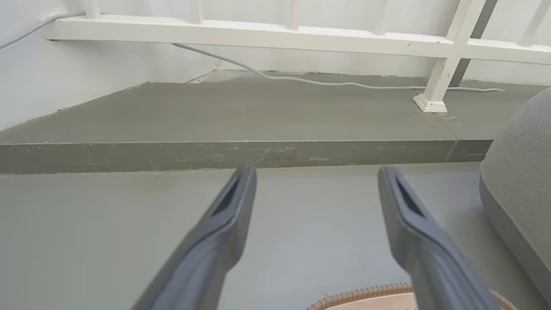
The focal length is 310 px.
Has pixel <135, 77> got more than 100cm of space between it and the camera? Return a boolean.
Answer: false
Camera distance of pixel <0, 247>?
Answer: 51.1cm
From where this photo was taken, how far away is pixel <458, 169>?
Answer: 71.0cm
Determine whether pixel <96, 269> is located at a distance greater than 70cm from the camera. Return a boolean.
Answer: false
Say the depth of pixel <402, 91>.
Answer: 84.8cm
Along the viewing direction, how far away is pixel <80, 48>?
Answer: 64.9cm
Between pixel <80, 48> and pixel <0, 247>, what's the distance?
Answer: 39.2cm
